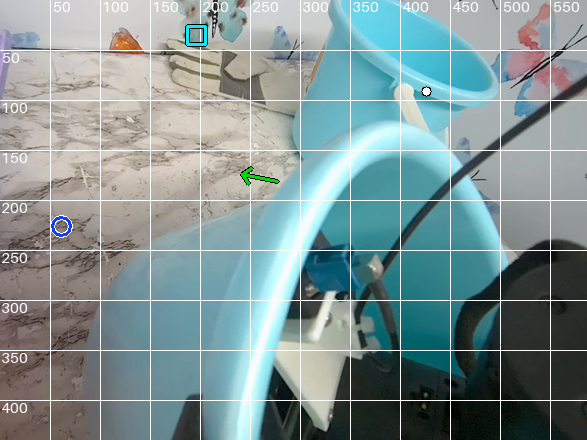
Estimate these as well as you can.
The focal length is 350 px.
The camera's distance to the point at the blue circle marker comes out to 29.5 centimeters.
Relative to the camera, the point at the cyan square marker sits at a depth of 58.5 centimeters.
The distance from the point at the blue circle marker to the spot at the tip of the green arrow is 22.4 centimeters.
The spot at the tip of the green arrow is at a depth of 44.7 centimeters.
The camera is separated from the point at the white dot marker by 38.4 centimeters.
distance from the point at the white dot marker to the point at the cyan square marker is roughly 40.5 centimeters
